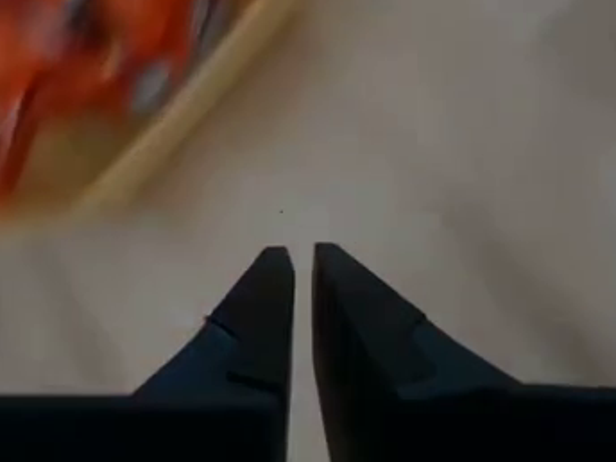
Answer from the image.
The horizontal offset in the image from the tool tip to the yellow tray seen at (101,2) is 4.9 cm left.
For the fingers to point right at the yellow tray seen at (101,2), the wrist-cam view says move up.
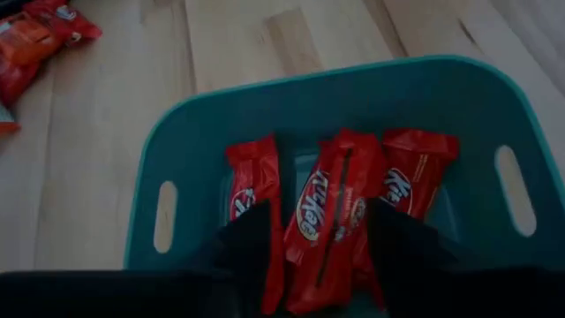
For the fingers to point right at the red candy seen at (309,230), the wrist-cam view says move down.
